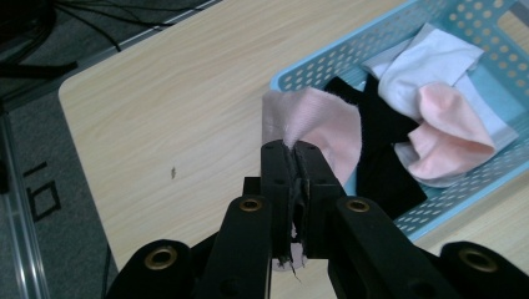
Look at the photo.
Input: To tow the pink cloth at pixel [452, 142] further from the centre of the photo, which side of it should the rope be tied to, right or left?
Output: right
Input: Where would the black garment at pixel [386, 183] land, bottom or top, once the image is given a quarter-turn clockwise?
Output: bottom
